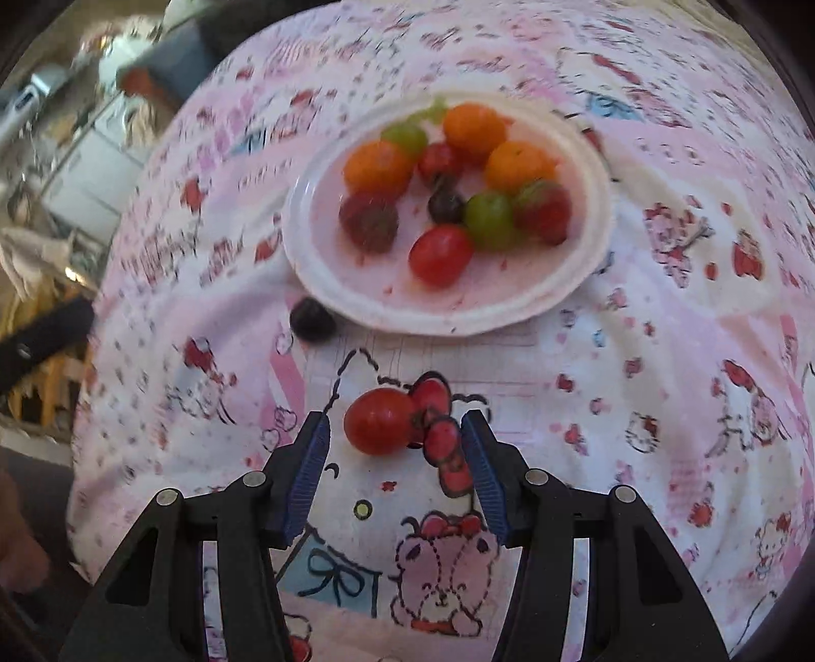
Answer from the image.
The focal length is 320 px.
> Does the small red tomato at (442, 251) have a width larger than 6 cm? True or false?
false
> Give the depth of the small red tomato at (442, 251) relative to the camera. Use cm.
14.9
> What is the distance between the camera and the plate, in cm?
15.0
> what's the real distance the plate at (502, 288) to the small red tomato at (442, 251)
Use cm.
3.5
